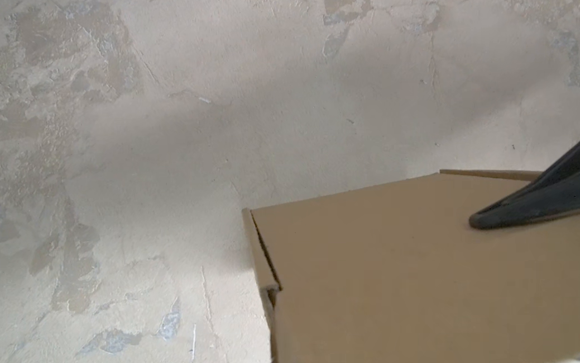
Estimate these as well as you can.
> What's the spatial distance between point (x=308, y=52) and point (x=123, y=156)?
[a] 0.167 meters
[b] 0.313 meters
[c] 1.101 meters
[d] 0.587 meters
a
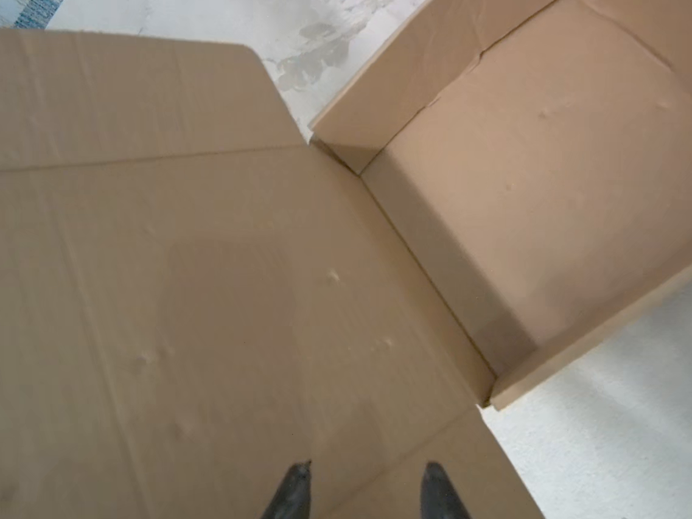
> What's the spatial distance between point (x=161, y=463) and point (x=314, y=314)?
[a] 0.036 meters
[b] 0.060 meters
b
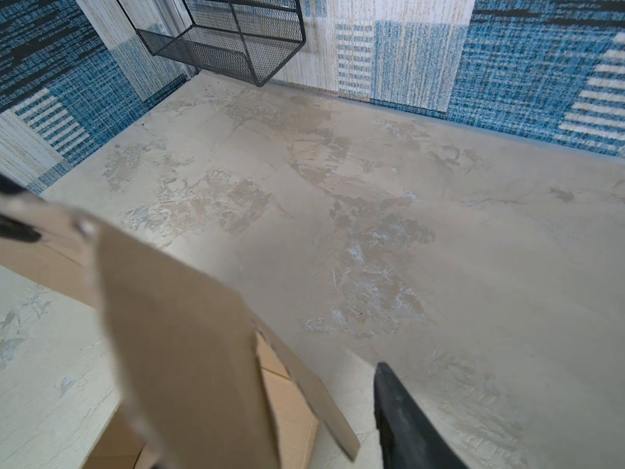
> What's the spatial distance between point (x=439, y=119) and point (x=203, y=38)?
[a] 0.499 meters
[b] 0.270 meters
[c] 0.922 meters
a
